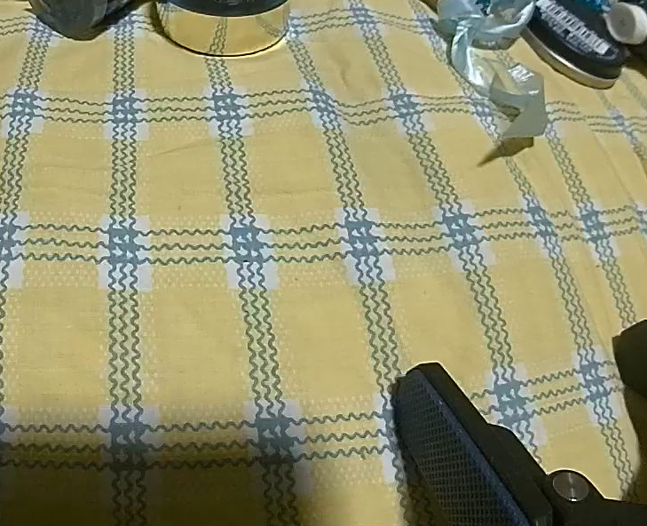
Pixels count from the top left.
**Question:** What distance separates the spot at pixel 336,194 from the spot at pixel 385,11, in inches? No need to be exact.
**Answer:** approximately 4 inches

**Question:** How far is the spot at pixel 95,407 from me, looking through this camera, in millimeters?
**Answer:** approximately 99 millimeters

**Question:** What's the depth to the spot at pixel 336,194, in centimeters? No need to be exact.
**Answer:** approximately 14 centimeters

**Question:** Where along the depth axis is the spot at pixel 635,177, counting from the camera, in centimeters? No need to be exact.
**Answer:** approximately 18 centimeters

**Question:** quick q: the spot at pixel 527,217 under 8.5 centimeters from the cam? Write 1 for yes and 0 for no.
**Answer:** 0

